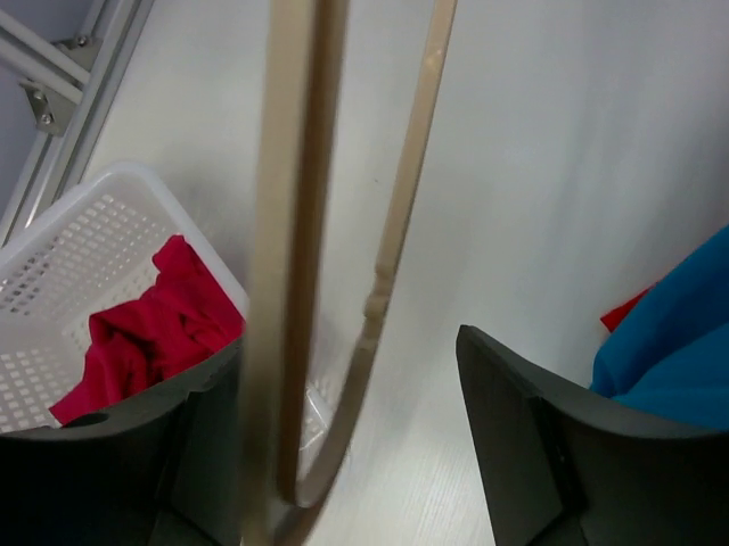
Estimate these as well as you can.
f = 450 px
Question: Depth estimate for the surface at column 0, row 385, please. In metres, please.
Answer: The depth is 0.422 m.

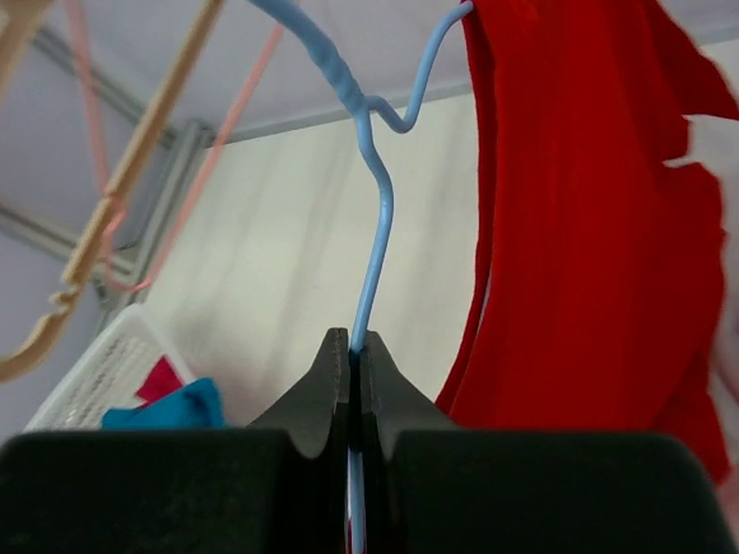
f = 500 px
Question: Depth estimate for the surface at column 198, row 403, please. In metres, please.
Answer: The depth is 0.457 m.

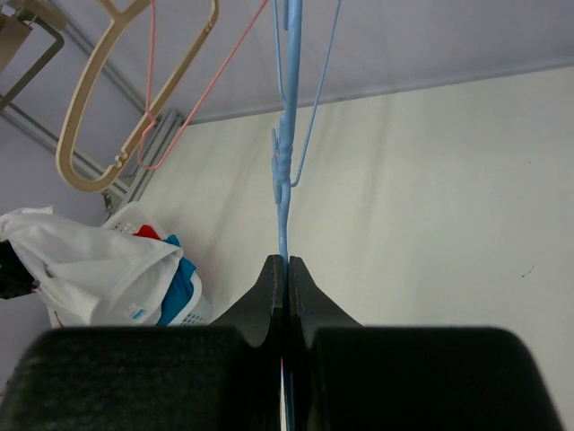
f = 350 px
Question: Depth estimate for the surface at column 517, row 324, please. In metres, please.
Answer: The depth is 0.449 m.

